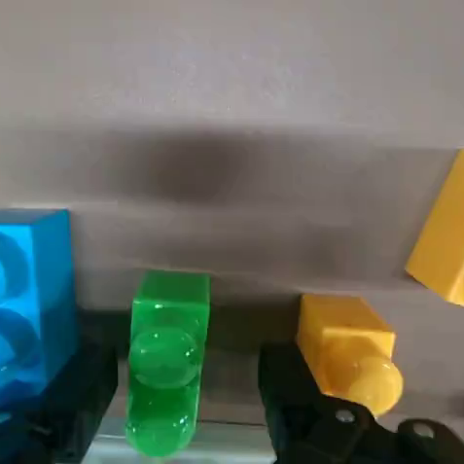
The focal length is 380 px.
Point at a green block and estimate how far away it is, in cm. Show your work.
Pixel: (170, 307)
Opposite edges: (130, 361), (201, 367)
Size in pixels = √((201 - 130)² + (367 - 361)²) = 71 px
Real size ≈ 2.7 cm
Depth = focal length · real size / size in pixels = 380 · 2.7 / 71 = 14.5 cm
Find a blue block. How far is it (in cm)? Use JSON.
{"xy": [4, 271], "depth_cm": 13.1}
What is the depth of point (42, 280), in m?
0.15
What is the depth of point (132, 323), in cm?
15.0
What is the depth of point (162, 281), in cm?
17.2
